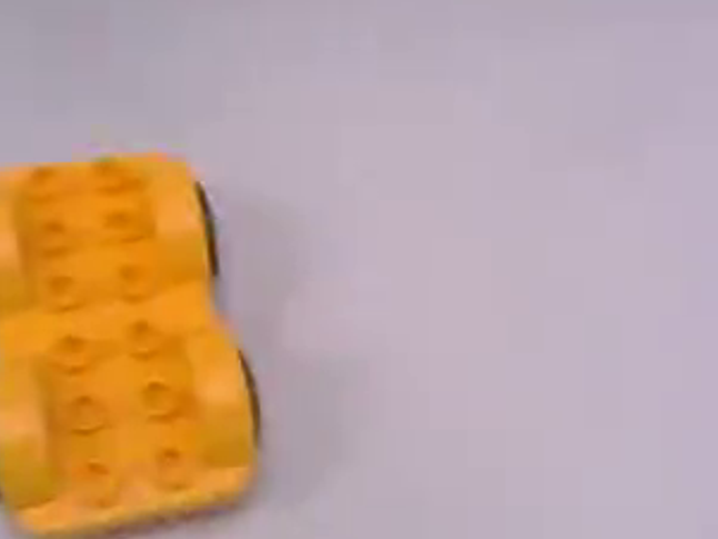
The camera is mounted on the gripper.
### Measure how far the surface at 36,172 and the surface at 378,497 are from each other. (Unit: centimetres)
11.6

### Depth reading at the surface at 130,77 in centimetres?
28.2

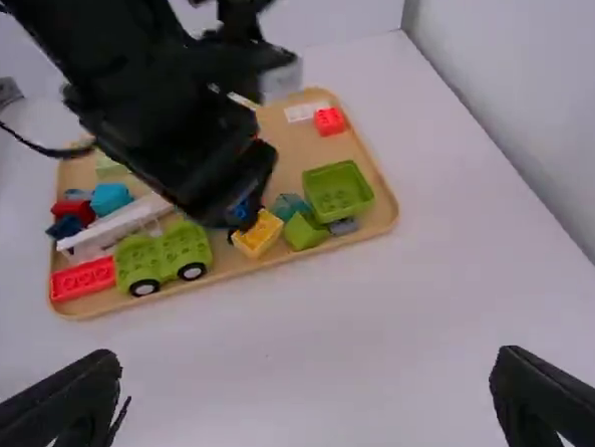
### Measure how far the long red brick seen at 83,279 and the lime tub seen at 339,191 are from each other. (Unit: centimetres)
28.3

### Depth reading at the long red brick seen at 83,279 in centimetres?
40.7

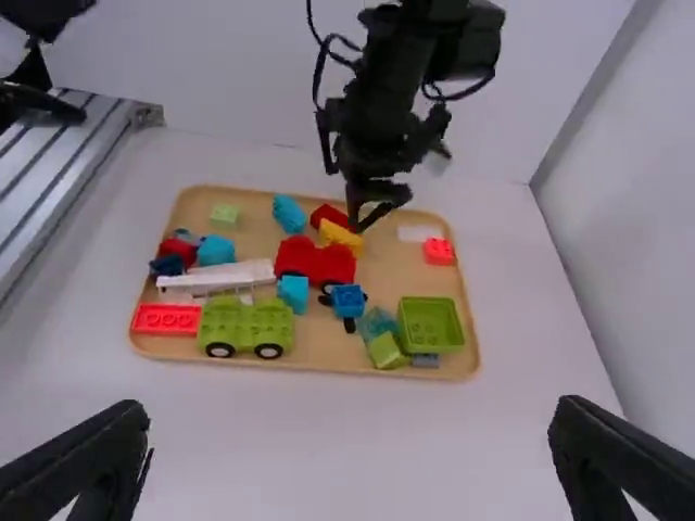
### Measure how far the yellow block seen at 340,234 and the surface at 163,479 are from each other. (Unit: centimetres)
32.0

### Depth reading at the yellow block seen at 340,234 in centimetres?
53.8

